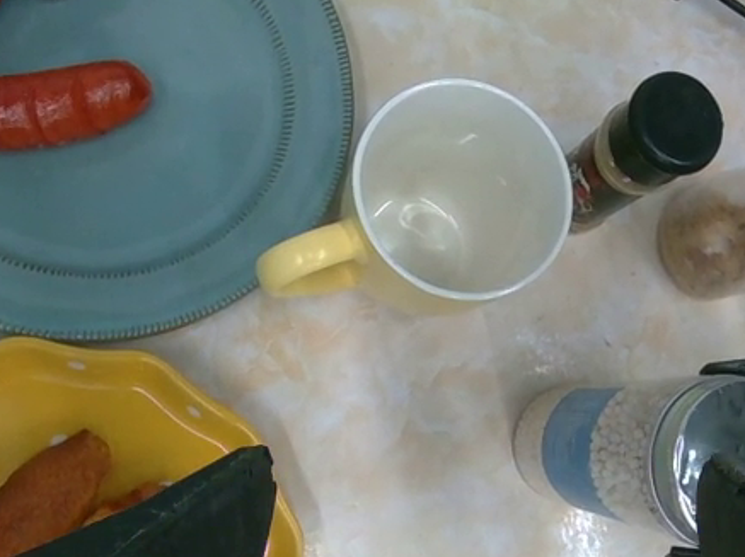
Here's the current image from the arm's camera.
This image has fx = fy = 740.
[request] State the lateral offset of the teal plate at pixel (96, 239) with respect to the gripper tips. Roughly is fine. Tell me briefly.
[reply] 16 centimetres left or so.
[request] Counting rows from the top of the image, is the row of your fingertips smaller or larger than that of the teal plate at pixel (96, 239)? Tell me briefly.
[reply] The row number is larger for the fingertips.
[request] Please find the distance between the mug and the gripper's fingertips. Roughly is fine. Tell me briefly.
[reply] My estimate: 23 centimetres.
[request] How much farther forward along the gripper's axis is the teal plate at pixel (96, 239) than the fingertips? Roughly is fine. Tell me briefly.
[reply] Estimated 17 centimetres.
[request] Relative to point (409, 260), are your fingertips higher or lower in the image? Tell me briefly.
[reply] The fingertips are lower in the image.
